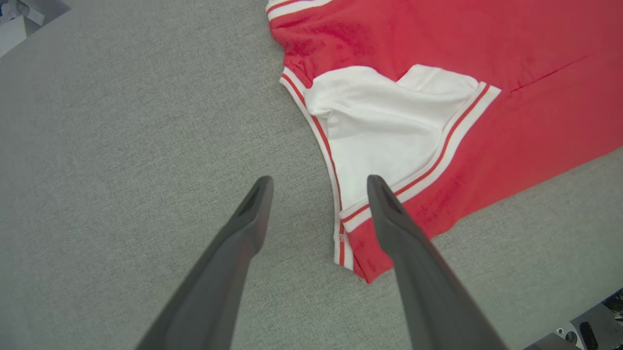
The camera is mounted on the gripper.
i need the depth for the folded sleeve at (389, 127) around 18.6 cm
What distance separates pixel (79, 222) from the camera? around 20.1 cm
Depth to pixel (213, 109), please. around 20.5 cm
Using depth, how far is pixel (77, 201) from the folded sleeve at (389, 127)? around 27.9 cm
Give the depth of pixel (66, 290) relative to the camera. around 19.7 cm
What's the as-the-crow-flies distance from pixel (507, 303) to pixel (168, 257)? around 29.8 cm
